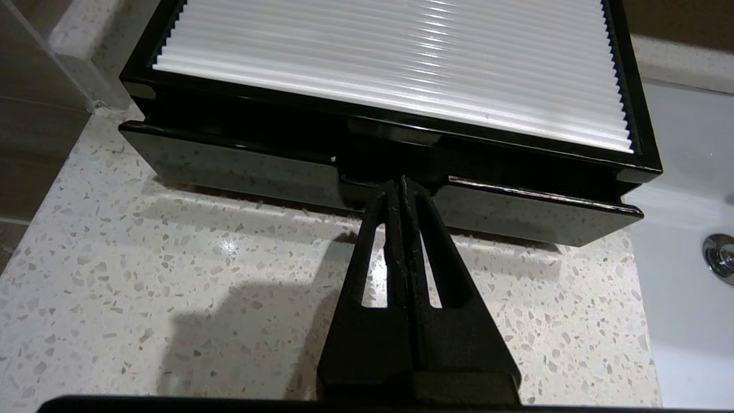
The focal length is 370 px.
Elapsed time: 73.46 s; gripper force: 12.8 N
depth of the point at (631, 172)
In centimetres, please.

15.1 centimetres

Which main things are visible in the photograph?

A black box with a ribbed top, a gripper, a speckled countertop and part of a basin.

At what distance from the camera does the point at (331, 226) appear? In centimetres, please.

19.4 centimetres

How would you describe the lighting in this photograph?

The lighting is uneven, with bright reflections on some surfaces and dark shadows elsewhere.

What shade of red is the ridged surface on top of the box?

The ridged surface is not red; it is white.

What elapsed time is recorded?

The recorded elapsed time is 73.46 s.

